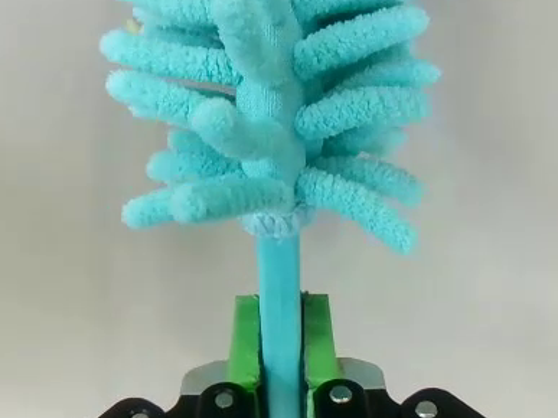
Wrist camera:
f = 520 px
(1) Could you estimate how far the spot at column 385, row 105 is from the camera?
Solution: About 4.4 in
(2) Find the depth of the fluffy duster at column 271, row 43.
Solution: About 4.1 in
(3) Give me the depth of the spot at column 479, row 208.
Solution: About 9.0 in
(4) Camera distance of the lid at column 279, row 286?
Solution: I can't see the lid here.
